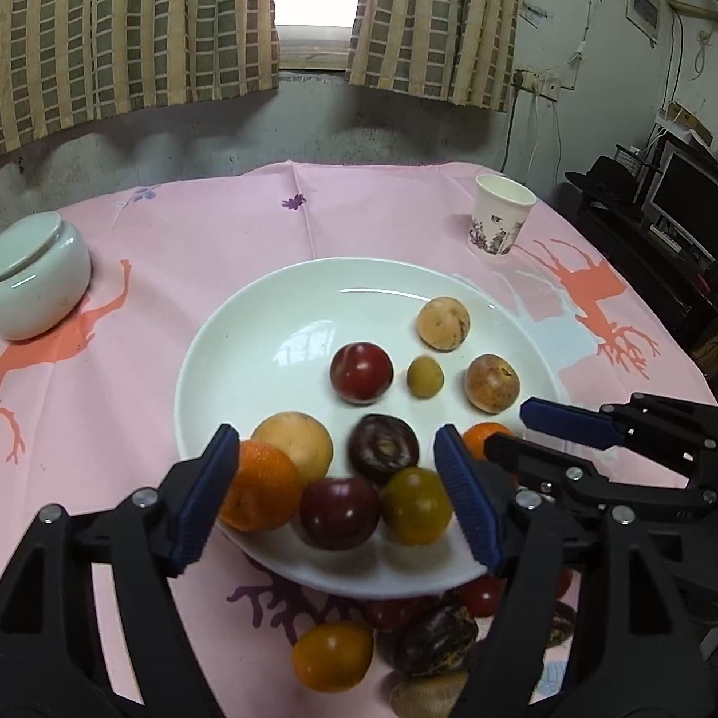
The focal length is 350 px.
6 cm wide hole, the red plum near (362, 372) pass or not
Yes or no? yes
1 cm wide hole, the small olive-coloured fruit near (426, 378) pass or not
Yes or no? no
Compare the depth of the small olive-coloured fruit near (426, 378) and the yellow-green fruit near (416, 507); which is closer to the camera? The yellow-green fruit is in front.
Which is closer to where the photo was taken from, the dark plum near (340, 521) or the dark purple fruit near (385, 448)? The dark plum is the nearer one.
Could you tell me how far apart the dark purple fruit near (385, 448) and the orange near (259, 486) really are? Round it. It's about 7 cm.
